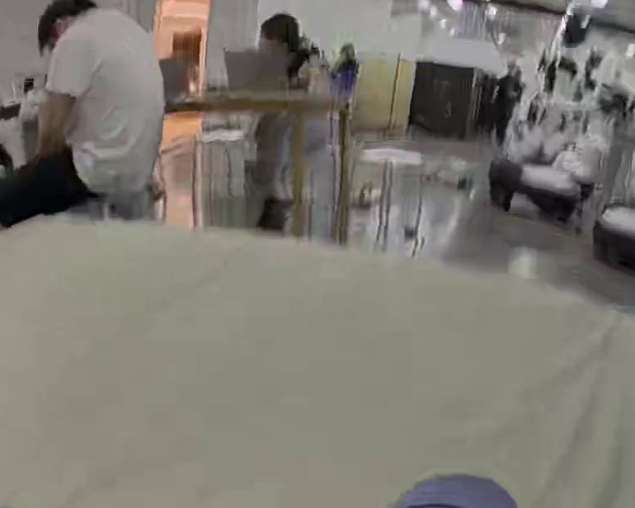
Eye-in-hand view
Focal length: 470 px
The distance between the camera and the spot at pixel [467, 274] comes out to 2.8 ft.
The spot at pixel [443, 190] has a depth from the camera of 13.0 ft.
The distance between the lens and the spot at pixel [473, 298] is 2.4 ft.
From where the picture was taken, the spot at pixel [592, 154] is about 10.5 ft away.
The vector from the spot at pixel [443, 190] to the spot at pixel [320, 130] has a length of 5.5 ft.
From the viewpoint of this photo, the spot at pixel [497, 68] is 22.8 ft away.
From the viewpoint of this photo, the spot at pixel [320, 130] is 8.7 ft away.
